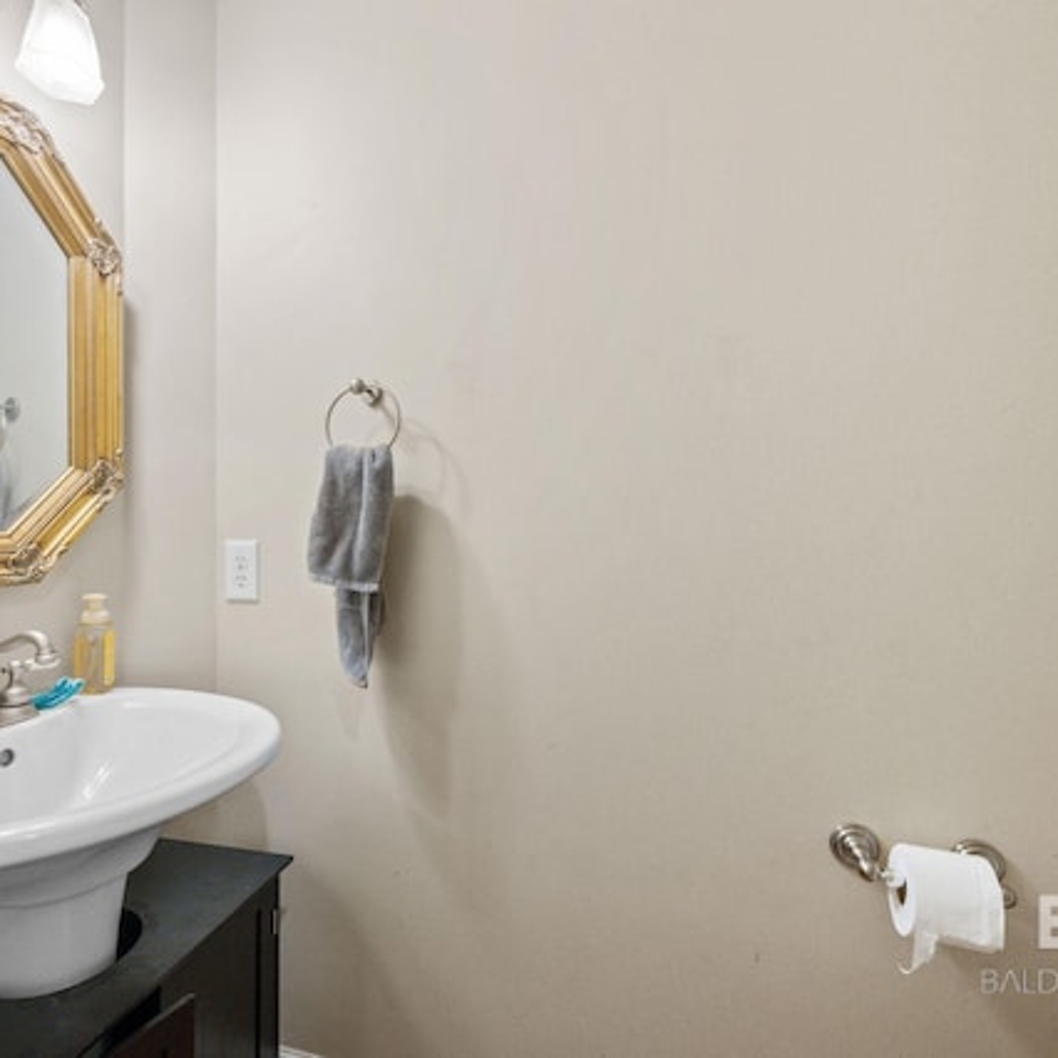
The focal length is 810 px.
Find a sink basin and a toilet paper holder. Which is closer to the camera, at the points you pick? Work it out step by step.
Sink basin: pixel (13, 823), depth ≈ 84.8 cm
Toilet paper holder: pixel (872, 855), depth ≈ 105.0 cm
Compare the depths: 84.8 < 105.0
Answer: sink basin
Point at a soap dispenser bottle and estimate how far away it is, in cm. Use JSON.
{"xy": [95, 646], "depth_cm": 118.2}
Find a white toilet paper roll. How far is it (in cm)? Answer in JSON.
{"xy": [944, 902], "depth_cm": 95.1}
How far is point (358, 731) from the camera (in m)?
1.275
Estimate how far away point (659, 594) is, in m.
1.141
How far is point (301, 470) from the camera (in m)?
1.296
